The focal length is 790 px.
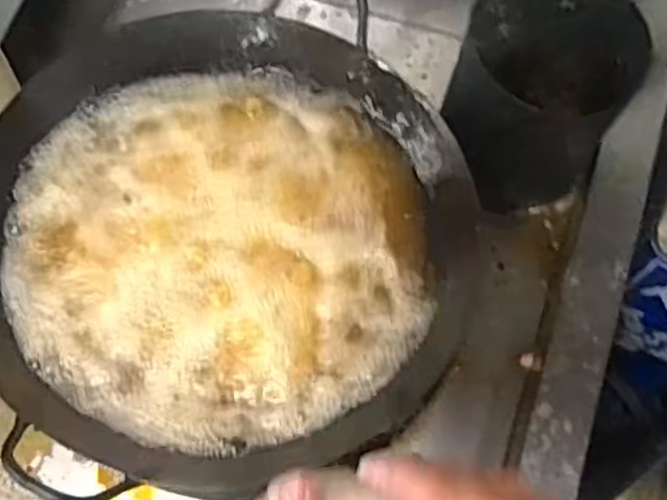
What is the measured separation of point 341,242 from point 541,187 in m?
0.213

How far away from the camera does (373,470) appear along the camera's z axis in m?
0.437

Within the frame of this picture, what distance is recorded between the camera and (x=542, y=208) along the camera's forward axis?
0.840 meters

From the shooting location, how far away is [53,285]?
2.191 feet

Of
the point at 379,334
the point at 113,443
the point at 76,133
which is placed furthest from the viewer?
the point at 76,133

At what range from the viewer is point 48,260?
26.71 inches

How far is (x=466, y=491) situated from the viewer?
1.257 feet

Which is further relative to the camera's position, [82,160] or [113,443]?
[82,160]

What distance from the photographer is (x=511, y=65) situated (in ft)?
2.678

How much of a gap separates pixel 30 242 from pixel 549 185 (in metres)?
0.484

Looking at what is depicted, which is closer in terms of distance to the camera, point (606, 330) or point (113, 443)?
point (113, 443)

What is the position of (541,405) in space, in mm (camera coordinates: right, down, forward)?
(182, 138, 716)

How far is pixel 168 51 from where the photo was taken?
0.783 meters

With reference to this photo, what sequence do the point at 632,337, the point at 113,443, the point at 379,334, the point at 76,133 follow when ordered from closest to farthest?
the point at 113,443 → the point at 379,334 → the point at 76,133 → the point at 632,337

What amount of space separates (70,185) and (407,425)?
0.383 m

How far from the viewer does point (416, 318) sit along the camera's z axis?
67.4 centimetres

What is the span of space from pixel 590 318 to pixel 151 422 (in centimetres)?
40.7

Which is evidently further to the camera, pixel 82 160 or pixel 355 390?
pixel 82 160

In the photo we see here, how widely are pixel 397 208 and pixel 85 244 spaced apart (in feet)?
0.924

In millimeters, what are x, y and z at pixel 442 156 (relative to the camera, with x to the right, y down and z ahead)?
(95, -83, 718)

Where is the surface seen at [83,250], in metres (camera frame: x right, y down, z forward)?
(-0.223, 0.000, 0.687)

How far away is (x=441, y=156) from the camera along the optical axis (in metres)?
0.718

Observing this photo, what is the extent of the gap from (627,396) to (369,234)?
701 mm
